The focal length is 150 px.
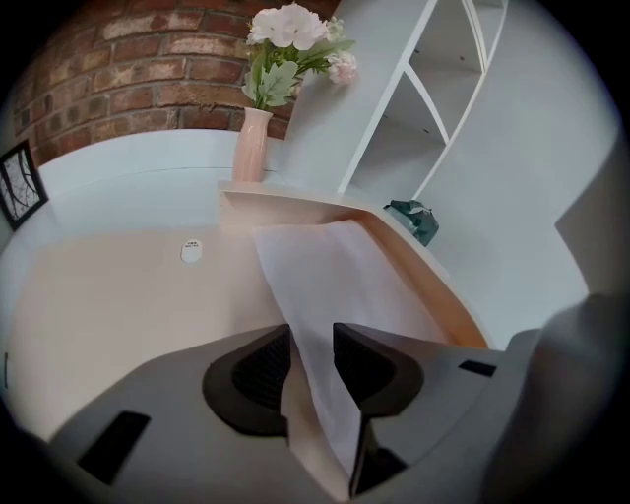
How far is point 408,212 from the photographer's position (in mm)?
221

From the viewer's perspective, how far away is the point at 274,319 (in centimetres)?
10.7

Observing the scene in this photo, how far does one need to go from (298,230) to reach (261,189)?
64 mm

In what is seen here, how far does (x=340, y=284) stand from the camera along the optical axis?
135 mm

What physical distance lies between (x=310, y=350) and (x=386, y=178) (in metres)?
0.445

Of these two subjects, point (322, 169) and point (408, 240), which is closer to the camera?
point (408, 240)

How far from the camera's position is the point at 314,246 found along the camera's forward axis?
162mm

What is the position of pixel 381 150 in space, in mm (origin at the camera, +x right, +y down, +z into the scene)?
(200, -298, 365)

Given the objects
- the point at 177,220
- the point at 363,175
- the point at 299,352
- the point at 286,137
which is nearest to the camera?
the point at 299,352

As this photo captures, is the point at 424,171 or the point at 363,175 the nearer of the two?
the point at 424,171

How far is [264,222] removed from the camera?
0.532 feet

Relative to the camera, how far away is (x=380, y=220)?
0.177 metres

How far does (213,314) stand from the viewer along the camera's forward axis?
93 millimetres

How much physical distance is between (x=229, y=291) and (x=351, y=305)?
10.5cm

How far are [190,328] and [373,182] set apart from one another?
0.500 m

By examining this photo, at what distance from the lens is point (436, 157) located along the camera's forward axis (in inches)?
10.10

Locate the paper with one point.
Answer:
(334, 276)

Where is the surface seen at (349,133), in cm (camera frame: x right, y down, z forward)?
(4.6, -15.1, 15.7)
